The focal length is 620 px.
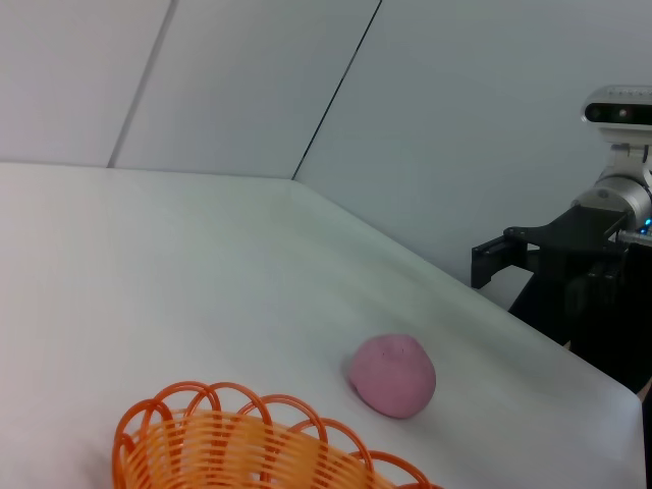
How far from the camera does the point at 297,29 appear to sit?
75.4 centimetres

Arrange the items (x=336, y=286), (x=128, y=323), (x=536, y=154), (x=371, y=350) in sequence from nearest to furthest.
(x=128, y=323), (x=371, y=350), (x=336, y=286), (x=536, y=154)

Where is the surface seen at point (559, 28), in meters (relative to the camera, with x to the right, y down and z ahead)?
(0.304, -0.278, 0.793)

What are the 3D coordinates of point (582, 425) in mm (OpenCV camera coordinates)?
(253, 171, 602)

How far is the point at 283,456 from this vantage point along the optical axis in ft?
0.972

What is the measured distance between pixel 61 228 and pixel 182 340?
14.0 centimetres

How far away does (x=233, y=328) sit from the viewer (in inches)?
17.66

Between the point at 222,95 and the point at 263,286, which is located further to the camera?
the point at 222,95

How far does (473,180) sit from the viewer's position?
86.4cm

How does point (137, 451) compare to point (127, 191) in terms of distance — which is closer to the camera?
point (137, 451)

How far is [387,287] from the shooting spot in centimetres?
70.1

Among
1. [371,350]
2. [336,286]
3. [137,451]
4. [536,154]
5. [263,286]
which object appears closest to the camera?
[137,451]

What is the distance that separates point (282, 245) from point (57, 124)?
0.806ft

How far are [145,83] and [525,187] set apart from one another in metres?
0.509

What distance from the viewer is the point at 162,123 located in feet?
2.141

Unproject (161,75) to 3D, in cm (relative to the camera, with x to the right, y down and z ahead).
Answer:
(-15.5, -16.9, 61.3)

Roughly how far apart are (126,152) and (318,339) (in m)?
0.293

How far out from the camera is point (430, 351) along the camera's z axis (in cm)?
58.9

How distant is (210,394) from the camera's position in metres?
0.293

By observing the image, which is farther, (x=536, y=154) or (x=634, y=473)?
(x=536, y=154)

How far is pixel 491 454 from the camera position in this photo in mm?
462

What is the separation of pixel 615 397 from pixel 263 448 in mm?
583

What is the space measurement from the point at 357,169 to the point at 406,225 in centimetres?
11.3
